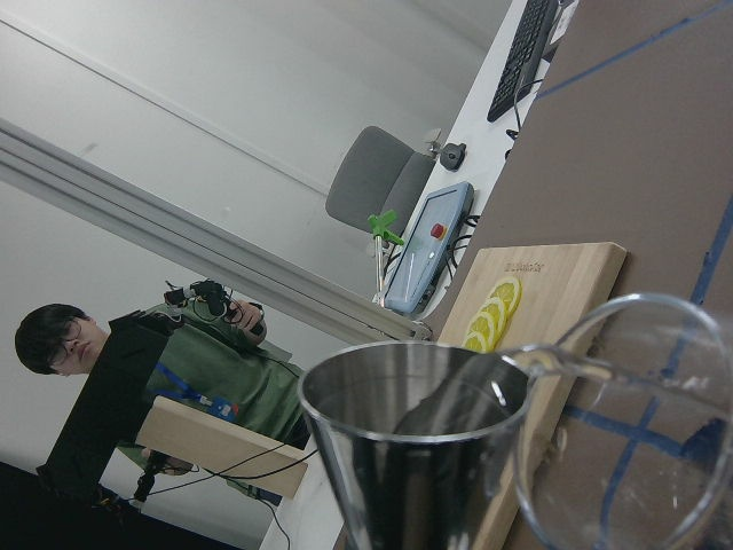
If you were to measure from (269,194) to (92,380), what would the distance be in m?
1.504

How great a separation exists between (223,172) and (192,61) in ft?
1.704

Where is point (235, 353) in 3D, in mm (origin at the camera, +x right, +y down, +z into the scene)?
(-405, 232, 1641)

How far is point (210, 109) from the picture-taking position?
2461 mm

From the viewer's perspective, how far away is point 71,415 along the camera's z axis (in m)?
1.162

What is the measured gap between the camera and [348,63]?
8.581 ft

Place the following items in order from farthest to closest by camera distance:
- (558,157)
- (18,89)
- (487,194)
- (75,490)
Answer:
(18,89)
(75,490)
(487,194)
(558,157)

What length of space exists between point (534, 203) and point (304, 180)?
2.041 metres

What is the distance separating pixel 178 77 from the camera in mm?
2423

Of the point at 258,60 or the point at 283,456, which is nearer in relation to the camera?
the point at 283,456

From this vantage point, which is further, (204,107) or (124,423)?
(204,107)

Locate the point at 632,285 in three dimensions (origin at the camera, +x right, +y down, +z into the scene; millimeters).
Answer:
(208, 6, 418)

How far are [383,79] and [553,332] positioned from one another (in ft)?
8.005

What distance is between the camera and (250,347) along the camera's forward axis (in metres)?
1.685

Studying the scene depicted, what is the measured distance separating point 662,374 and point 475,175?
835 millimetres

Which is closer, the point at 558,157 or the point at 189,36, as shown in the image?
the point at 558,157

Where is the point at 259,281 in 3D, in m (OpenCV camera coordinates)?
(-0.131, 0.004, 0.650)

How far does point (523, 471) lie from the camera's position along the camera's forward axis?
42.1 centimetres

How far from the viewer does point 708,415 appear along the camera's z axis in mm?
313

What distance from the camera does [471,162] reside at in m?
1.205

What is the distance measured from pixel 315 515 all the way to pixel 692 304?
94.4 cm

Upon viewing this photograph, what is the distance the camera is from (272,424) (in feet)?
5.167

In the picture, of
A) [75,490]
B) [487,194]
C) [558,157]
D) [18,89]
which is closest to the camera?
[558,157]
